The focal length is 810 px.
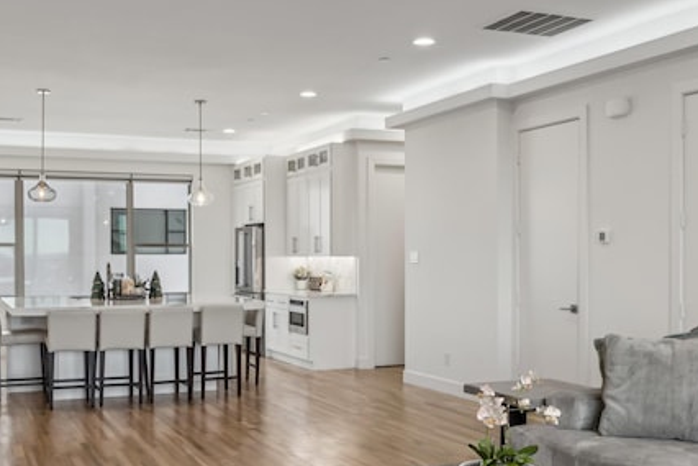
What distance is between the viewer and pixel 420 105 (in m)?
8.45

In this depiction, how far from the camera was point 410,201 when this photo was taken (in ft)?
28.1

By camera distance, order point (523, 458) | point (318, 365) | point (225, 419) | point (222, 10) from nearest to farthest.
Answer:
point (523, 458), point (222, 10), point (225, 419), point (318, 365)

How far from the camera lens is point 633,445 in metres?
3.57

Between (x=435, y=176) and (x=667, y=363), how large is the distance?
4.50 metres

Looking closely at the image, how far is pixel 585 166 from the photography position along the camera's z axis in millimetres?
6407

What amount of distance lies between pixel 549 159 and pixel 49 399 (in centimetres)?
481

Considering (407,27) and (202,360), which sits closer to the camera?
(407,27)

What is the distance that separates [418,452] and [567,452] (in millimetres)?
1991

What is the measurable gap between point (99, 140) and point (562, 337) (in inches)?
290

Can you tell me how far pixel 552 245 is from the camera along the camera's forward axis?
266 inches

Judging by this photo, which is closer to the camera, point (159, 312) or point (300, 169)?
point (159, 312)

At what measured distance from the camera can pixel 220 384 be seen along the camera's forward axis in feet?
27.3

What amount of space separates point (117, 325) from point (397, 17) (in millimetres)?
3710

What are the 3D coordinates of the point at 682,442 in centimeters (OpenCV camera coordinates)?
(149, 93, 363)

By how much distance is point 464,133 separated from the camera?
25.1ft

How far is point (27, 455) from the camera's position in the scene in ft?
17.6

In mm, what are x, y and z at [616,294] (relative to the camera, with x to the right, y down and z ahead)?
(1981, 457, 6056)

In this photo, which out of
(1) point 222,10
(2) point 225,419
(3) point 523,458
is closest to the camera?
(3) point 523,458

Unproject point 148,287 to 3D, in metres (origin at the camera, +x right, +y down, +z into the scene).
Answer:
(-2.16, 0.59, 8.67)

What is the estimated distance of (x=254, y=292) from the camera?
11223 millimetres

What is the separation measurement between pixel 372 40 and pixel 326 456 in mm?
3120

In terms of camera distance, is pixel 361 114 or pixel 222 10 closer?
pixel 222 10
